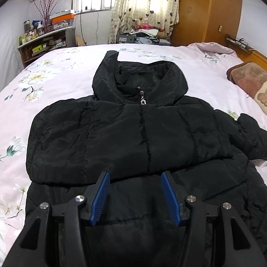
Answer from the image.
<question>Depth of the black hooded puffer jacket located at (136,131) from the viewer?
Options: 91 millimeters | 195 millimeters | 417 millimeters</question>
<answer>195 millimeters</answer>
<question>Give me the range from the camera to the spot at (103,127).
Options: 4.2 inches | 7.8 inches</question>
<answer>7.8 inches</answer>
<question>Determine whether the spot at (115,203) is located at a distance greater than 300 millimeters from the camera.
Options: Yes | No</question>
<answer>No</answer>
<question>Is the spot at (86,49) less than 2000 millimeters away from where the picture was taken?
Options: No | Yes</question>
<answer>Yes</answer>
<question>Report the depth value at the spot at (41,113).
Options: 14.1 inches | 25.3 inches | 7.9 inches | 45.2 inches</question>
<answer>7.9 inches</answer>
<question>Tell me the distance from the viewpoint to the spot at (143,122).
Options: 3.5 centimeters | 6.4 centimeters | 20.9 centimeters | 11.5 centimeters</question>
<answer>20.9 centimeters</answer>
